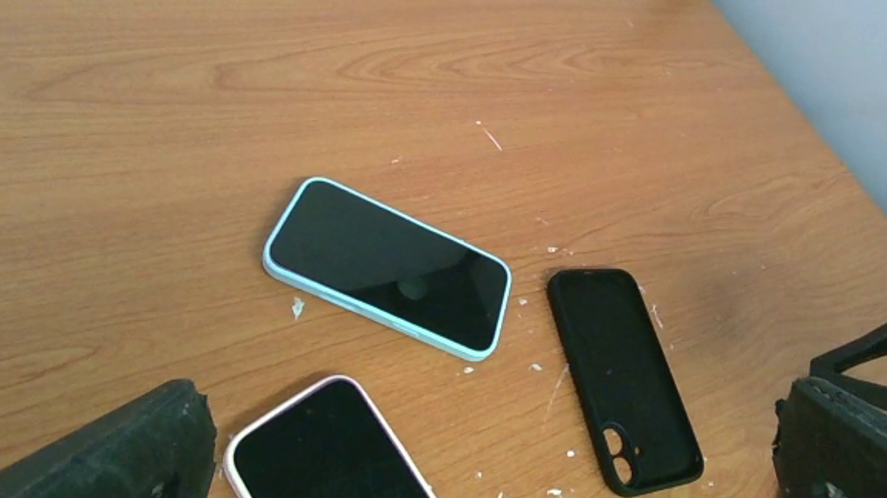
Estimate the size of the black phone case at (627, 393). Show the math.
True size ~ 15.1 cm
Endpoints: (586, 269), (659, 488)
Size in pixels = sqrt((659 - 586)**2 + (488 - 269)**2) = 231 px
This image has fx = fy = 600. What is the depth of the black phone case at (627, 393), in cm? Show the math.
Distance = focal length * true size / size in pixels = 600 * 15.1 / 231 = 39.2 cm
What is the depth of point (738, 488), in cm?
40.1
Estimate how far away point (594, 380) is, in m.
0.397
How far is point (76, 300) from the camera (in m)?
0.299
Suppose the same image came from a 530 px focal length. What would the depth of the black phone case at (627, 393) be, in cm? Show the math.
Distance = focal length * true size / size in pixels = 530 * 15.1 / 231 = 34.6 cm
